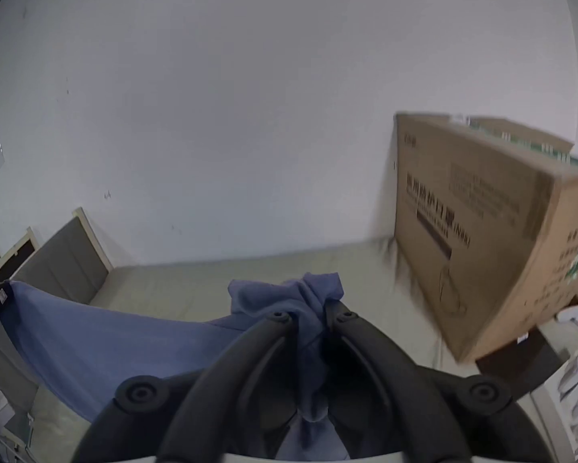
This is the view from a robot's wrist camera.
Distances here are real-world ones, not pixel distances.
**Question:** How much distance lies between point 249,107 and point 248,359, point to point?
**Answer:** about 75.3 cm

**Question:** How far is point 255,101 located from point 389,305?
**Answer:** about 76.9 cm

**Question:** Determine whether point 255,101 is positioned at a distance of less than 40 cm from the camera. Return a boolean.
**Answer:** false

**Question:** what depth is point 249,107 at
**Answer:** about 66.5 cm

